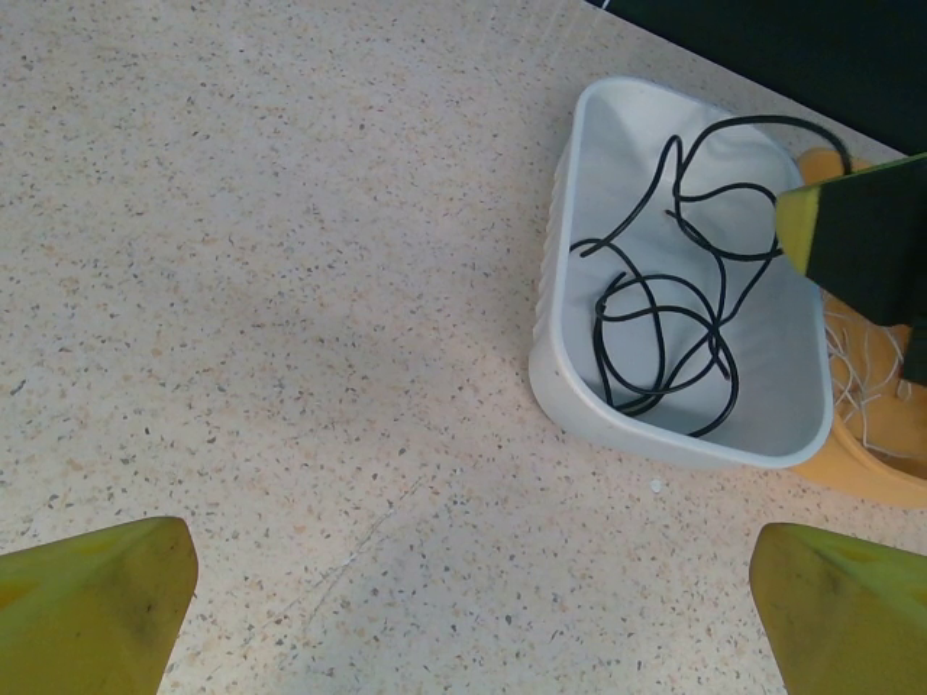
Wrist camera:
distance from fingertips to the white plastic tub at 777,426, in inches? Answer: 10.9in
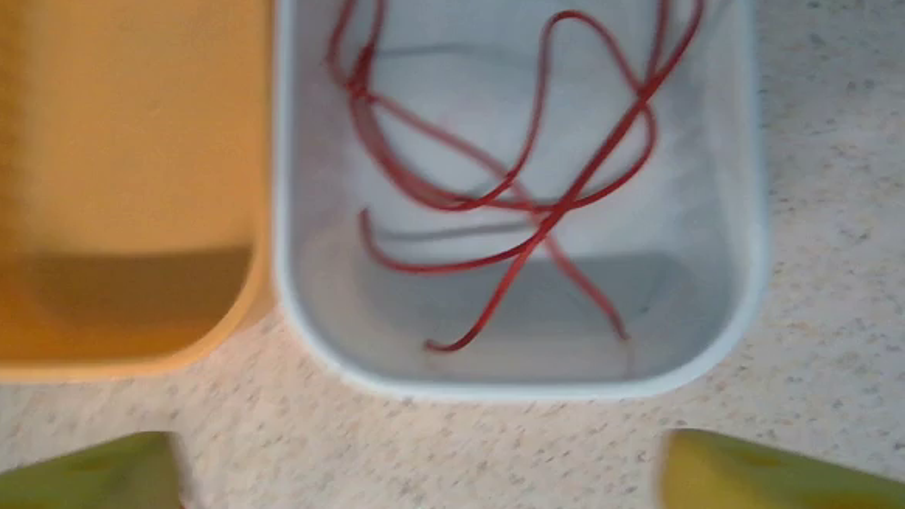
distance from fingertips to the shallow white plastic tray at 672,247, in inches? Answer: 7.7in
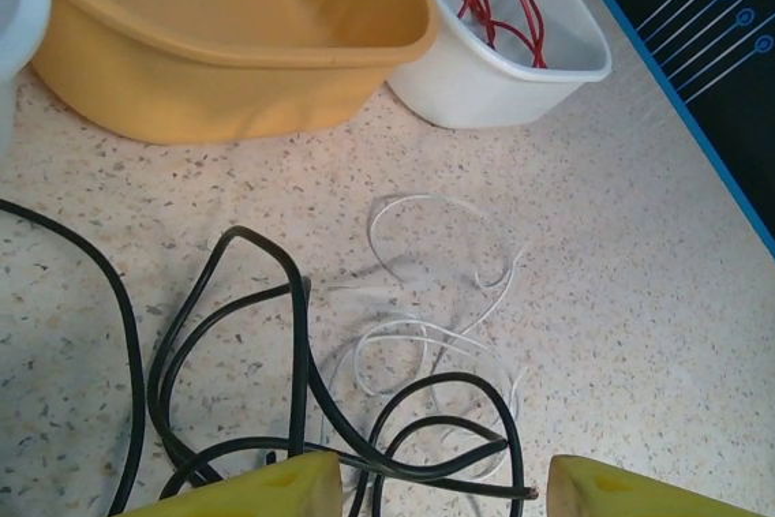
distance from fingertips to the white plastic tub at 461,86, in inches? Answer: 9.1in
